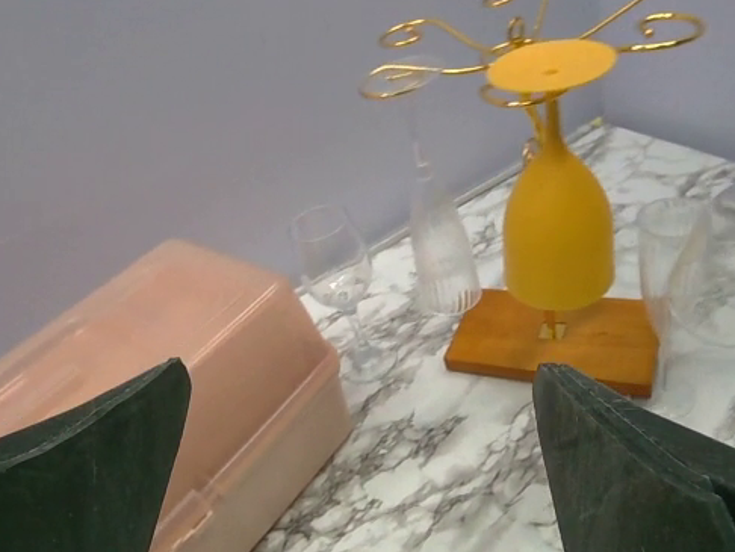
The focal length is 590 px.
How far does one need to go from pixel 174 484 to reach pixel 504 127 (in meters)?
0.726

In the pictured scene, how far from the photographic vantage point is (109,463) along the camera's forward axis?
0.349ft

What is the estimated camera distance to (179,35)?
64.7cm

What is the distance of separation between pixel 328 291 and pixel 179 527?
0.851 ft

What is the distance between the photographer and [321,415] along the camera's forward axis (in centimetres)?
55.7

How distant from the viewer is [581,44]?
14.72 inches

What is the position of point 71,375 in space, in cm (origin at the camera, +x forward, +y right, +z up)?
(47.3, -23.5, -8.0)

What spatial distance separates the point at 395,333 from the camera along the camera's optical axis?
72.7 cm

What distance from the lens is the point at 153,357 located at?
463 mm

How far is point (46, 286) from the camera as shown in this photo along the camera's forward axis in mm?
687

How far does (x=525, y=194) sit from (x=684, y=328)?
0.209m

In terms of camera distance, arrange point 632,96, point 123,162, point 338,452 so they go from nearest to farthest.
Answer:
point 338,452 < point 123,162 < point 632,96

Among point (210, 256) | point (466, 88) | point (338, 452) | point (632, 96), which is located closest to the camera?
point (210, 256)

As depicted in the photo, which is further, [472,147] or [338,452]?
[472,147]

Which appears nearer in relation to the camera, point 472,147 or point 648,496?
point 648,496

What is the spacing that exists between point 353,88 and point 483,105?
0.747 ft

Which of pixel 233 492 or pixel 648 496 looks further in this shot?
pixel 233 492

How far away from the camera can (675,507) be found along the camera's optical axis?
7.5cm

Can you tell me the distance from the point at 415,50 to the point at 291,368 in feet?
1.605

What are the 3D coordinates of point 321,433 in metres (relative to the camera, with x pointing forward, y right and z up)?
(0.567, -0.044, -0.152)

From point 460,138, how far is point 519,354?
0.409 metres

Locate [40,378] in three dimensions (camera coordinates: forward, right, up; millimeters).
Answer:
(479, -263, -83)

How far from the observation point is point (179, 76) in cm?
66.5
